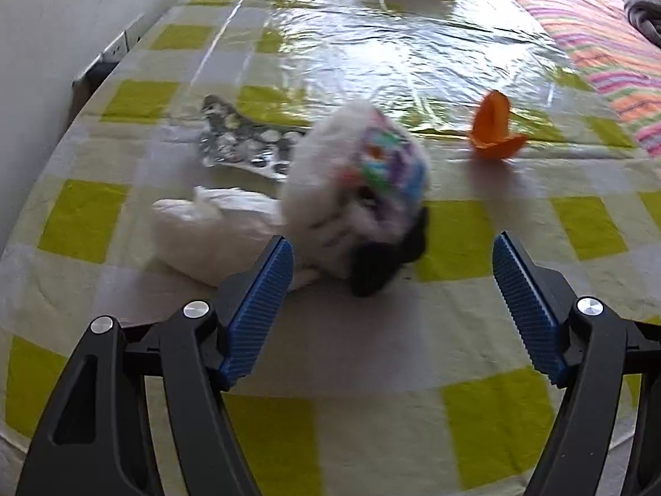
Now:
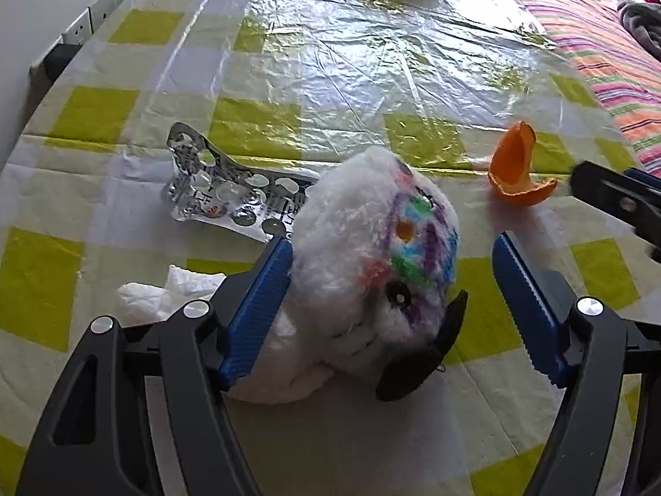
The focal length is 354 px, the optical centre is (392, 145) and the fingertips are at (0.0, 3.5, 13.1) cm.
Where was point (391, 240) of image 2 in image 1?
[362, 157]
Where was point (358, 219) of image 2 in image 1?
[335, 140]
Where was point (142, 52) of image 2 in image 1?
[180, 55]
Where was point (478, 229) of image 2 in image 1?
[458, 179]
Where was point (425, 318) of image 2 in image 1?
[391, 220]
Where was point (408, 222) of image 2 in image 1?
[377, 147]
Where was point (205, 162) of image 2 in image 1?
[231, 125]
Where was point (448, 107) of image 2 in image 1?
[438, 90]
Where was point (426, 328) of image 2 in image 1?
[391, 227]
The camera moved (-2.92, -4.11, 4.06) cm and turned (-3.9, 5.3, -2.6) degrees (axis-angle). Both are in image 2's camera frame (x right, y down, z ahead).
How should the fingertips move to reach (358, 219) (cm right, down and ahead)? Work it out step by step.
Same point in image 1: (335, 140)
Lens distortion: small
With the camera's turn undone = (335, 140) rotated by (3.9, -5.3, 2.6) degrees = (301, 112)
Shift in y = 112 - 219 = -107 px
Pixels from centre = 112 - 145 = -33 px
Depth = (focal length × move down - pixels from centre × move ahead) / shift = (354 × (-4.11) - (-33) × 4.06) / (-107) = (-1454.94 - (-133.98)) / (-107) = -1320.96 / (-107) = 12.3 cm
Right of the camera = (x - centre x) × depth / focal length = (358 - 392) × 12.3 / 354 = -1.2 cm
Down from the camera = (y - centre y) × depth / focal length = (219 - 145) × 12.3 / 354 = 2.6 cm
From the fingertips = (right, down, depth) - fingertips = (-1.2, 2.6, 12.3) - (0.0, 3.5, 13.1) = (-1.2, -0.9, -0.8) cm
Between the fingers? maybe
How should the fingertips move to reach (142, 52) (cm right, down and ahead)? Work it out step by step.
Same point in image 1: (180, 55)
Lens distortion: significant, but it mostly cancels in the depth
With the camera's turn undone = (180, 55) rotated by (3.9, -5.3, 2.6) degrees = (133, 11)
Shift in y = 11 - 52 = -41 px
Pixels from centre = 11 - 145 = -134 px
Depth = (focal length × move down - pixels from centre × move ahead) / shift = (354 × (-4.11) - (-134) × 4.06) / (-41) = (-1454.94 - (-544.04)) / (-41) = -910.9 / (-41) = 22.2 cm
Right of the camera ≈ -19.8 cm
Down from the camera ≈ -7.4 cm
From the fingertips = (right, down, depth) - fingertips = (-19.8, -7.4, 22.2) - (0.0, 3.5, 13.1) = (-19.8, -10.9, 9.1) cm
Between the fingers? no
